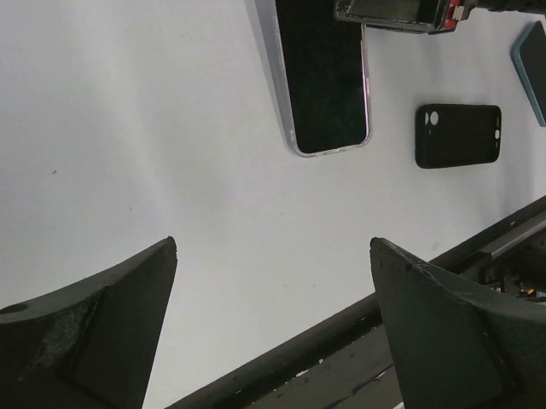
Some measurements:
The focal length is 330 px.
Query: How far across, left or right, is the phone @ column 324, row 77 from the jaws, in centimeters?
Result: 4.9 cm right.
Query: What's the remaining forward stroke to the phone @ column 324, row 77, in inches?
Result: Estimated 8.4 in.
